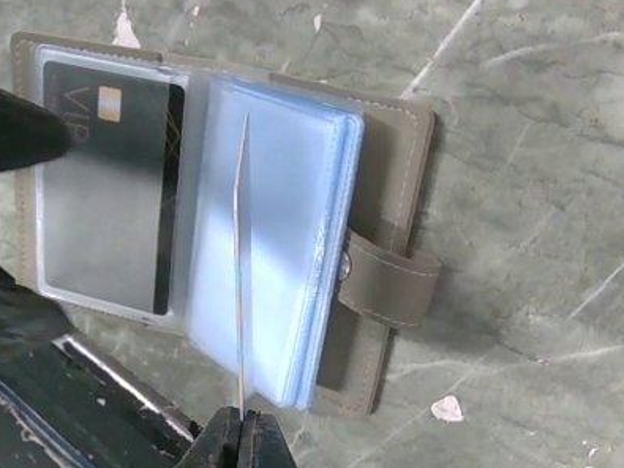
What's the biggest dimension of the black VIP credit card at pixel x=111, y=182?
84 mm
